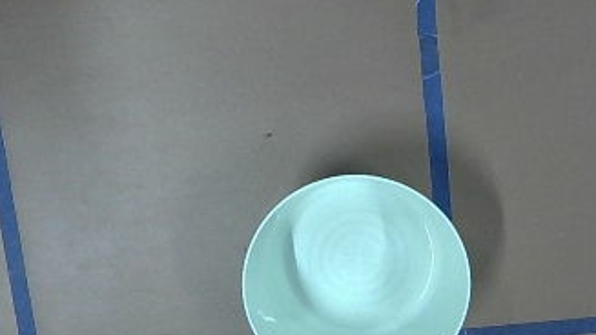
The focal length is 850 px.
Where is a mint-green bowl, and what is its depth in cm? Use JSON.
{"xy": [356, 284], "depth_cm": 48.3}
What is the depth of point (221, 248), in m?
0.482
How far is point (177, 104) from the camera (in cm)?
46.7
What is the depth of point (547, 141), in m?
0.472
